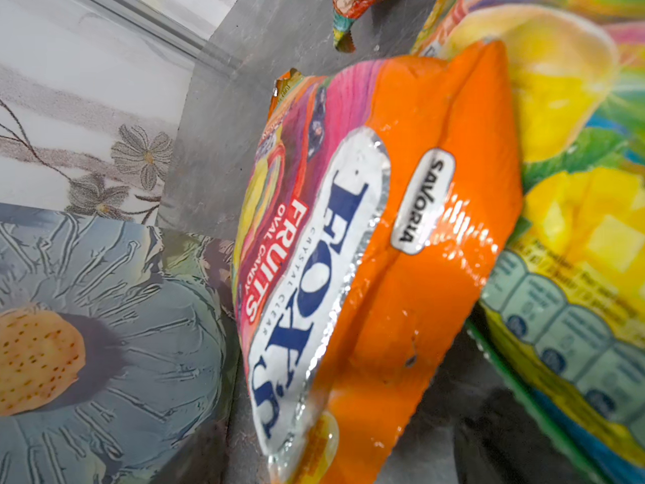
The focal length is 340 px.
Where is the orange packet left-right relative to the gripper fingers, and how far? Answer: Around 0.012 m right.
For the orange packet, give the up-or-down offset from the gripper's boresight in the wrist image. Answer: Approximately 0.058 m up.
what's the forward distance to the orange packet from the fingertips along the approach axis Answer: Estimated 0.016 m.
